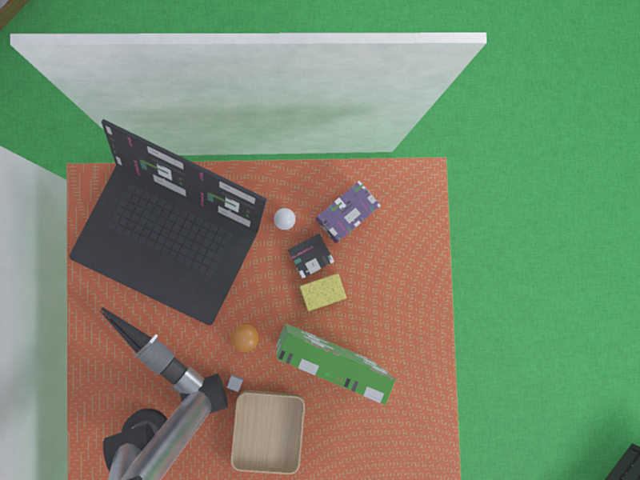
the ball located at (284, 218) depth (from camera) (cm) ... 145
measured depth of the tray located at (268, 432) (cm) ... 146
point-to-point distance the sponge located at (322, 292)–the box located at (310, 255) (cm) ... 9
